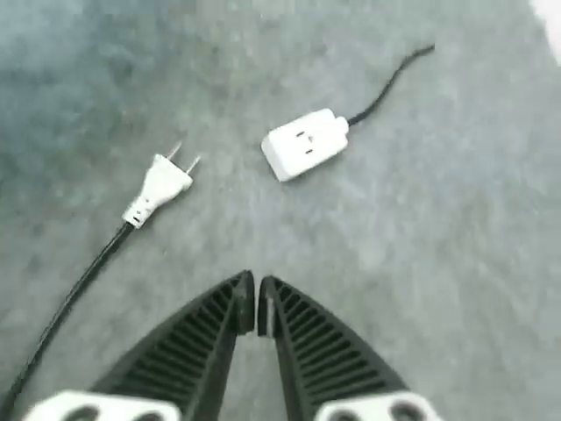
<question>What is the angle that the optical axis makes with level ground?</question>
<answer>67 degrees</answer>
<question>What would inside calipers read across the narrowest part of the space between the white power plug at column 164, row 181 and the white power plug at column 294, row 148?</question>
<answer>3.9 centimeters</answer>
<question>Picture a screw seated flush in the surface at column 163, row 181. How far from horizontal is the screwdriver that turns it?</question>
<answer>82 degrees</answer>
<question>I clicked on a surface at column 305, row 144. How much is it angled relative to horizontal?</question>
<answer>13 degrees</answer>
